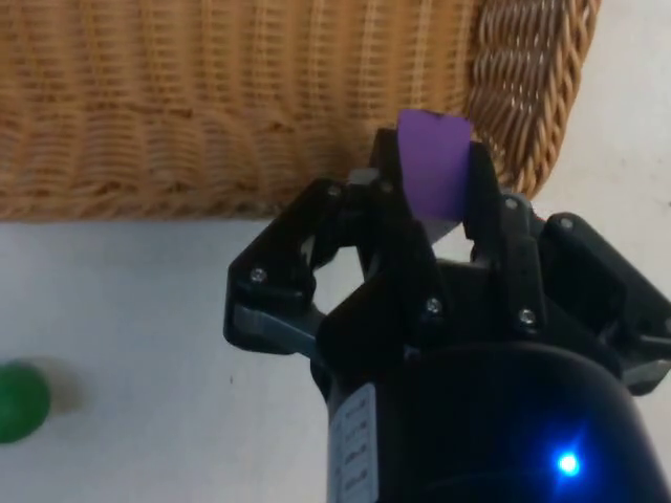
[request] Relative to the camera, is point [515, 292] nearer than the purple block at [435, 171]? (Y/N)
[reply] Y.
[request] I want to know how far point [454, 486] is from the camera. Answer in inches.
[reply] 4.0 in.
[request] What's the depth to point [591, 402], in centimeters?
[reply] 11.3 cm.
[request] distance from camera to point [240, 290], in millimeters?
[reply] 156 mm.
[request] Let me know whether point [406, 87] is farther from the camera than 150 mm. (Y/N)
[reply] Y.
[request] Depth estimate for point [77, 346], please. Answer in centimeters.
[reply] 37.3 cm.
